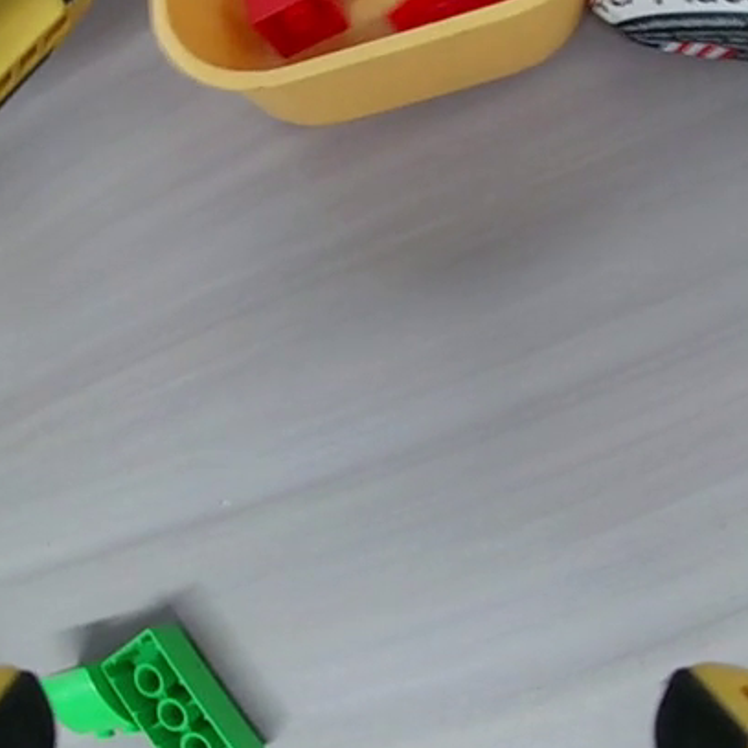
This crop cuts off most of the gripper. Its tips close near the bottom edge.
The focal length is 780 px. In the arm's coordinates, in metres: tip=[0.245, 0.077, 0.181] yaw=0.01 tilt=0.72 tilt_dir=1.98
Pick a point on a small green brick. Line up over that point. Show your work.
Small green brick: pixel (171, 693)
Where the gripper would land: (544, 569)
Gap right in the image ≈ -0.133 m
Gap up in the image ≈ -0.051 m
Image right, in the arm's axes = (cos(yaw), sin(yaw)) = (cos(0.01), sin(0.01)) = (1.000, 0.010)
Image up, in the arm's axes = (-sin(yaw), cos(yaw)) = (-0.010, 1.000)
Move = gap right * image right + gap up * image up = -0.133 * (1.000, 0.010) + (-0.051) * (-0.010, 1.000) = (-0.132, -0.052) m
New position = tip + move = (0.245, 0.077) + (-0.132, -0.052) = (0.113, 0.025) m
Length of the move = sqrt((-0.132)^2 + (-0.052)^2) = 0.142 m
Already lined up (within 0.02 m)? 0.142 >= 0.02, so no
